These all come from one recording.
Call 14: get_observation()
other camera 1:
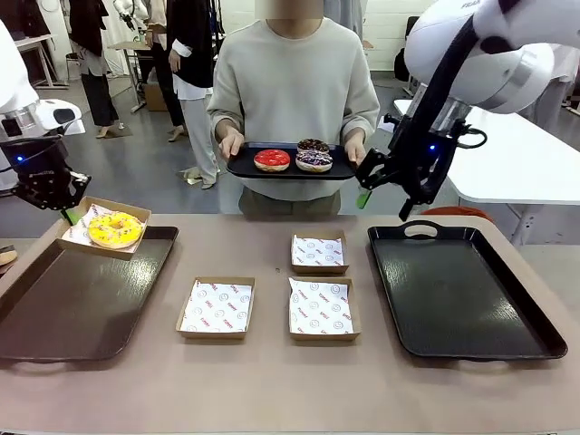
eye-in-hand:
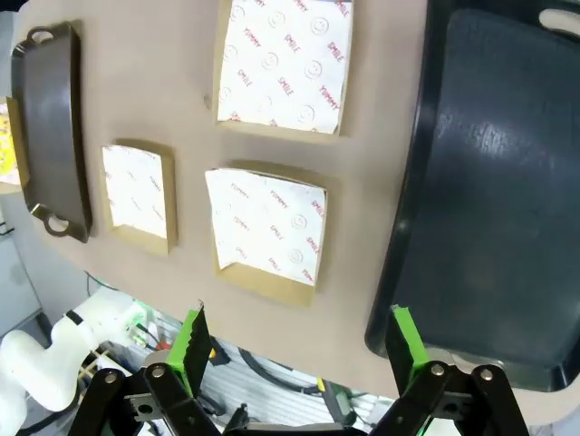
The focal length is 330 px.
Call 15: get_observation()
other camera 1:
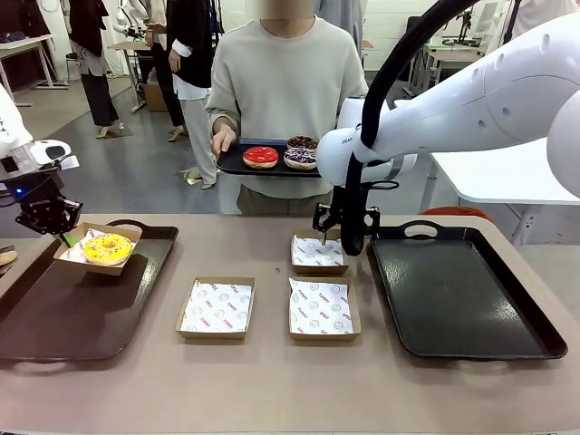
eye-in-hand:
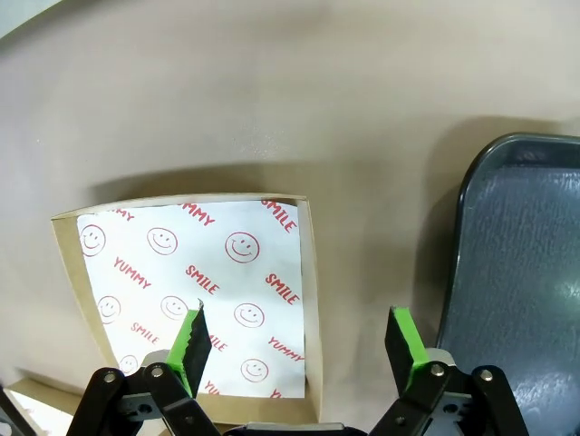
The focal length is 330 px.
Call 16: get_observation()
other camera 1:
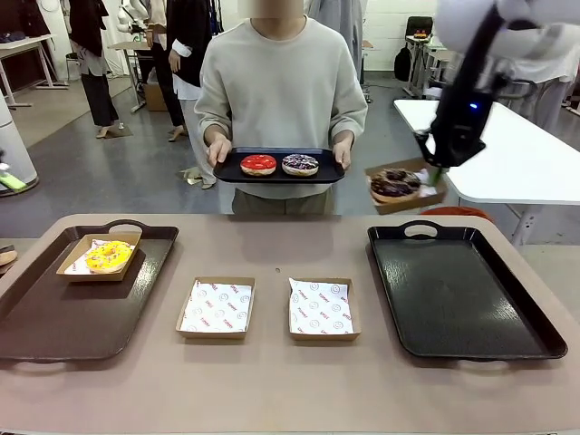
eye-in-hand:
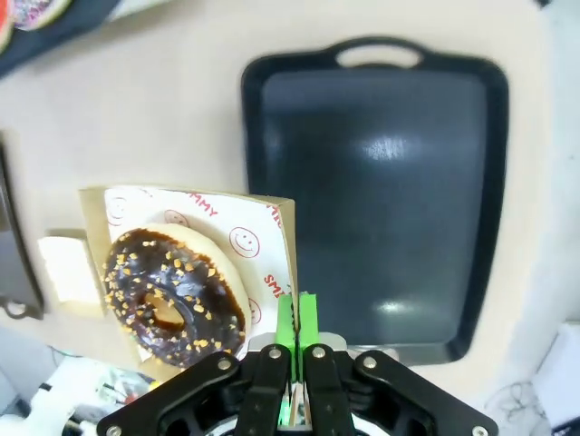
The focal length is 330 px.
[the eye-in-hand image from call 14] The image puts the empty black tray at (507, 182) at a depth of 25.3 cm.
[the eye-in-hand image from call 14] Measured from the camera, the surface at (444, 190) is 28.0 cm away.
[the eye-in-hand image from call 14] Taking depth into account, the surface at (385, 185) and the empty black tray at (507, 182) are 11.8 cm apart.
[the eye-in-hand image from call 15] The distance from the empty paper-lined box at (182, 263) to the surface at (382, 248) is 10.5 cm.
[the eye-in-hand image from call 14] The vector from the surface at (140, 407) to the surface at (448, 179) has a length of 28.5 cm.
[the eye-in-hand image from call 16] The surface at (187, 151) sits 37.0 cm from the camera.
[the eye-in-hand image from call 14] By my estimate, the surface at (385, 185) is 30.3 cm from the camera.
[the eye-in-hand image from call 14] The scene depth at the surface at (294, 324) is 41.5 cm.
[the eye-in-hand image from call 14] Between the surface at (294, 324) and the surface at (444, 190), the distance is 25.0 cm.
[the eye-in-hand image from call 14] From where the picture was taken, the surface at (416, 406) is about 7.3 cm away.
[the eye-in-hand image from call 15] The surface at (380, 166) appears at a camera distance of 14.5 cm.
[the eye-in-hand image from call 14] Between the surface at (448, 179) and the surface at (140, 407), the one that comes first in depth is the surface at (140, 407).
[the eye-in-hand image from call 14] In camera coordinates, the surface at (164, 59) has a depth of 33.7 cm.
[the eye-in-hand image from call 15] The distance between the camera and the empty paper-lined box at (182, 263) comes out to 16.8 cm.
